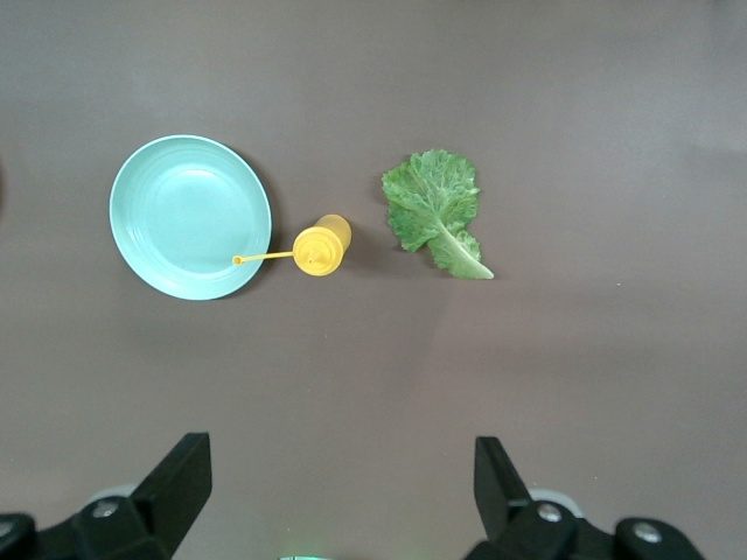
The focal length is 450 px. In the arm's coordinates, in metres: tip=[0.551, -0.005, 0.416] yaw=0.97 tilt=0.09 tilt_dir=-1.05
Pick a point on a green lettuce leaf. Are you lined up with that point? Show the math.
Green lettuce leaf: pixel (432, 191)
Where the gripper would land: (377, 263)
Offset right in the image ≈ 0.065 m
Offset up in the image ≈ 0.088 m
Image right, in the arm's axes = (cos(yaw), sin(yaw)) = (cos(0.97), sin(0.97)) = (0.565, 0.825)
Image up, in the arm's axes = (-sin(yaw), cos(yaw)) = (-0.825, 0.565)
Move = offset right × image right + offset up × image up = 0.065 × (0.565, 0.825) + 0.088 × (-0.825, 0.565) = (-0.036, 0.103) m
Target = tip + move = (0.551, -0.005) + (-0.036, 0.103) = (0.515, 0.098) m
Distance to move = √((-0.036)² + 0.103²) = 0.109 m
Lined up (within 0.02 m)? 0.109 ≥ 0.02, so no
